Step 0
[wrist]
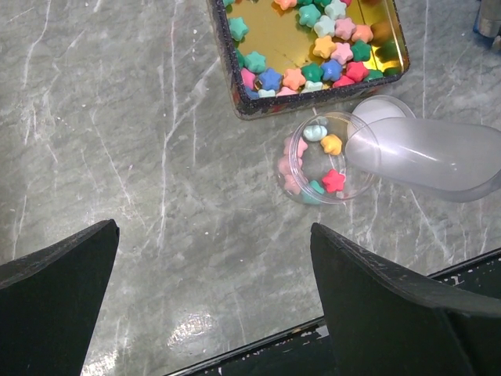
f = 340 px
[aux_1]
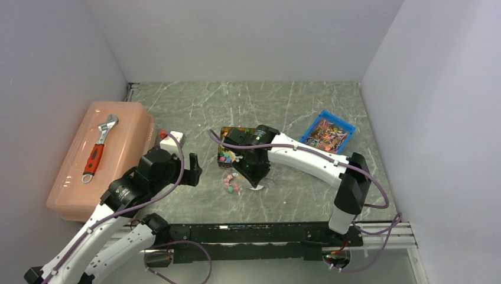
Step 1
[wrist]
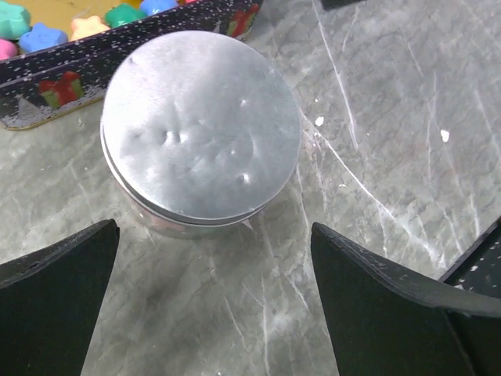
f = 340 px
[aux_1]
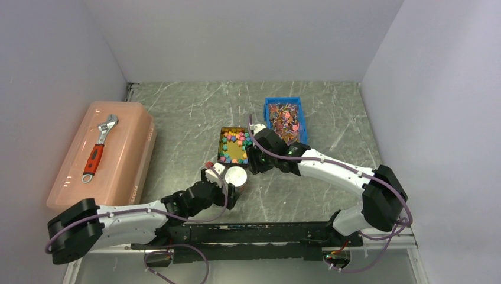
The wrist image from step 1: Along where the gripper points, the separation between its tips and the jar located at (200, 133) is 2.1 cm.
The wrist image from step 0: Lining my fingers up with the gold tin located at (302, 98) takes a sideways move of 7.5 cm right.
